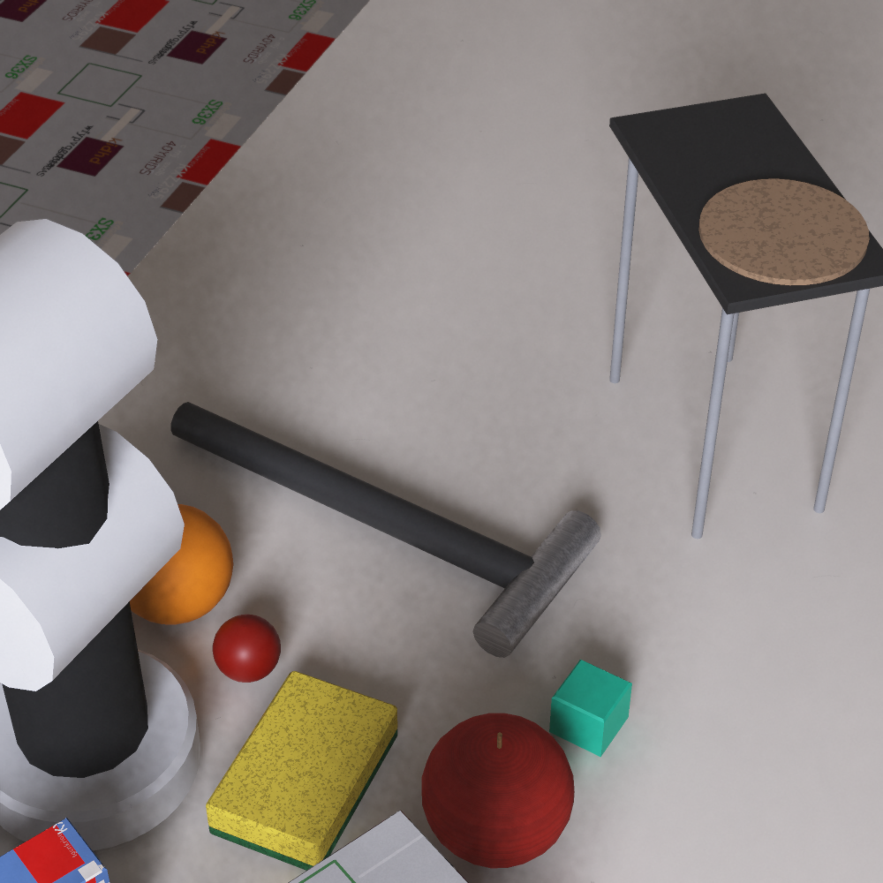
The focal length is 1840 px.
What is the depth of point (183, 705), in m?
1.02
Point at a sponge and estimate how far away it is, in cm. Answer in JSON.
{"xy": [303, 771], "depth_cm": 100.3}
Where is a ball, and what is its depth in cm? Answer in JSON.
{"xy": [246, 648], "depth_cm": 105.4}
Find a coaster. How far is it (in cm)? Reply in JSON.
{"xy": [783, 231], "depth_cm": 105.5}
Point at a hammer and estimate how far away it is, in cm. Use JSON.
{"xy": [412, 525], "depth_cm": 114.4}
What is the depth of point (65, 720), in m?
0.95
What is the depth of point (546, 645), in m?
1.10
